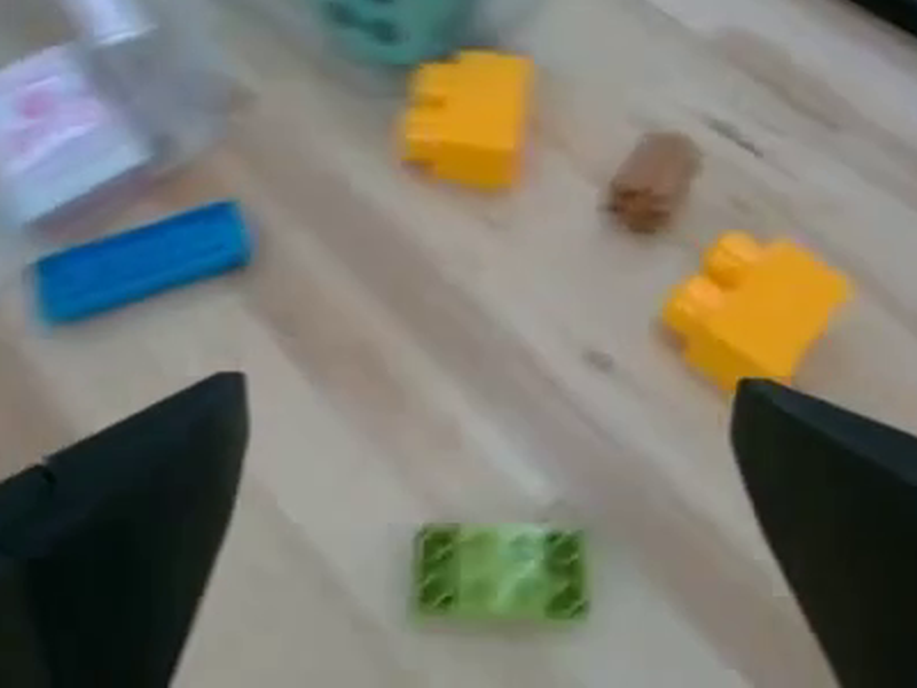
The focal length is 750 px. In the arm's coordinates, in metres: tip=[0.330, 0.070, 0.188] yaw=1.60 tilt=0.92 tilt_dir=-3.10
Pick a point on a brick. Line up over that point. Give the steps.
Brick: at (498, 567)
Spot straight below the gripper: (460, 600)
Gap right in the image ≈ 0.014 m
Gap up in the image ≈ 0.012 m
Image right, in the arm's axes = (cos(yaw), sin(yaw)) = (cos(1.60), sin(1.60)) = (-0.029, 1.000)
Image up, in the arm's axes = (-sin(yaw), cos(yaw)) = (-1.000, -0.029)
Move = gap right × image right + gap up × image up = 0.014 × (-0.029, 1.000) + 0.012 × (-1.000, -0.029) = (-0.012, 0.014) m
Target = tip + move = (0.330, 0.070) + (-0.012, 0.014) = (0.318, 0.084) m
Distance to move = √((-0.012)² + 0.014²) = 0.018 m
Lined up before the move (within 0.02 m)? 0.018 < 0.02, so yes
